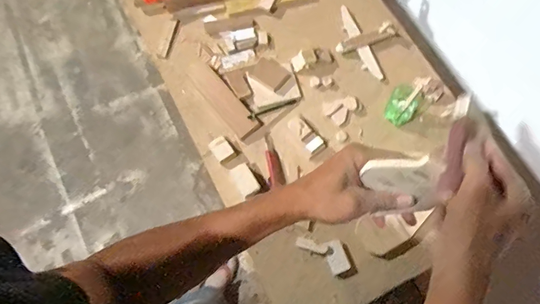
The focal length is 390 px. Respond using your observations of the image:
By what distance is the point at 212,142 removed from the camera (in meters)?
0.794

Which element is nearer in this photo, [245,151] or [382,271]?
[382,271]

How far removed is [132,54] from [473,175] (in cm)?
178.8

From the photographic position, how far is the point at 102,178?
1.678 m

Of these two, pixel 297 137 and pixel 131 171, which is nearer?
pixel 297 137

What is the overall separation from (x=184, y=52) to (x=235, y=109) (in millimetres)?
186

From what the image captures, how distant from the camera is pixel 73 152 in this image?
5.640ft

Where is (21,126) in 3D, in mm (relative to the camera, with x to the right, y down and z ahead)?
(-997, -102, 1721)

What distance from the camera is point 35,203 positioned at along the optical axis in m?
1.632

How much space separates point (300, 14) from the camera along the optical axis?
0.921 metres

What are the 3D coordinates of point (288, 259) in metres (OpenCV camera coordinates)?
(0.035, 0.197, 0.718)

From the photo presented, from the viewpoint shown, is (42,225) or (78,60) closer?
(42,225)

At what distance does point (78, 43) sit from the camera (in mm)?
1896

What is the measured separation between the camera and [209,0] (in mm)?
943

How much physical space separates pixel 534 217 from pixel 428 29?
2.130ft

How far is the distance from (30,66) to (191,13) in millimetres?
1258

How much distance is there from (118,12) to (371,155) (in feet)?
5.881

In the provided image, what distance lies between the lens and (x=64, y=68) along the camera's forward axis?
1859 millimetres

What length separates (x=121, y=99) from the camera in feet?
5.893

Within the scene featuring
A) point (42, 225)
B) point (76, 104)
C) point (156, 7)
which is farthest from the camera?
point (76, 104)

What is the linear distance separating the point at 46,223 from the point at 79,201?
5.31 inches

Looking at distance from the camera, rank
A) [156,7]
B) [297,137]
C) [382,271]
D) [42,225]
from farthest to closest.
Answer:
[42,225]
[156,7]
[297,137]
[382,271]

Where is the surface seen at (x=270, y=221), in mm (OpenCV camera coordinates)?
(1, 72, 410)
